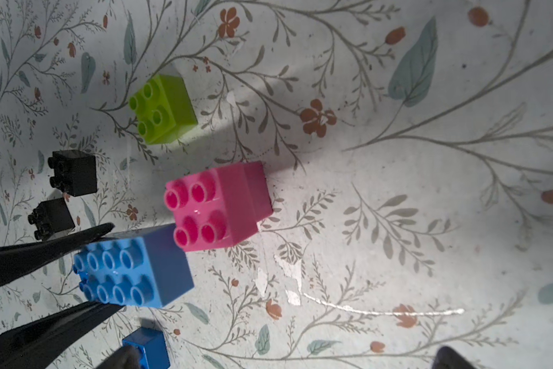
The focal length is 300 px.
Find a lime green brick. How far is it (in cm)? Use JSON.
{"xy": [161, 104], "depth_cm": 18.3}
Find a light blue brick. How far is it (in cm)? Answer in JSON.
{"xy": [134, 270], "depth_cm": 13.7}
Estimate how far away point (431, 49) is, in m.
0.126
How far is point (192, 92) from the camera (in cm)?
19.5
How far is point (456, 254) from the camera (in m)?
0.136
